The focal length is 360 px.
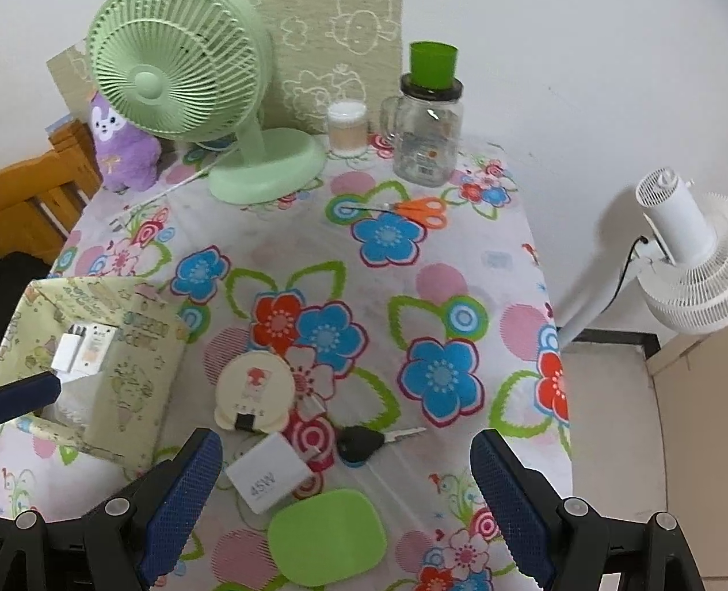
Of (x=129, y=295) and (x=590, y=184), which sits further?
(x=590, y=184)

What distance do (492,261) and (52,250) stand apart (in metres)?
1.081

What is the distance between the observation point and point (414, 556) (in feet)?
0.727

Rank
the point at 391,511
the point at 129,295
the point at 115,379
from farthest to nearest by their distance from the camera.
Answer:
the point at 129,295
the point at 391,511
the point at 115,379

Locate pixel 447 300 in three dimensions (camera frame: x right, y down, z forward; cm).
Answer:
(8.4, 0.5, 35.3)

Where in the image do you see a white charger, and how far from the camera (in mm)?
[266, 478], 237 mm

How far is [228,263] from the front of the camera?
1.269 ft

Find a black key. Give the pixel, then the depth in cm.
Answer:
(363, 444), 27.2 cm

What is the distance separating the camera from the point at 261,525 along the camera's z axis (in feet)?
0.775

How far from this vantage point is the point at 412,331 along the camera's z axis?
1.096 feet

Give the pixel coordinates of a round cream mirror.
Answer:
[255,391]

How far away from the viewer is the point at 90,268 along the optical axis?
40.6cm

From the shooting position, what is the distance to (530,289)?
1.183ft

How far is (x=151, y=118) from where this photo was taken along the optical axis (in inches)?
11.60

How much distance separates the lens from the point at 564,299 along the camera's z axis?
88.7cm

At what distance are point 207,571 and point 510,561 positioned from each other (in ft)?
0.848

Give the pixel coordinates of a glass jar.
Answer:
[426, 129]

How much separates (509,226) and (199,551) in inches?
19.04

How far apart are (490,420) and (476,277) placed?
0.507ft

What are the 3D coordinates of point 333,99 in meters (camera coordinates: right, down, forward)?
(-0.043, -0.308, 0.491)

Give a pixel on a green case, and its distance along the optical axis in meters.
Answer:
[326, 536], 0.228 meters

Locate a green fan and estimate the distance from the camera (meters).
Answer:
(186, 76), 0.249 meters
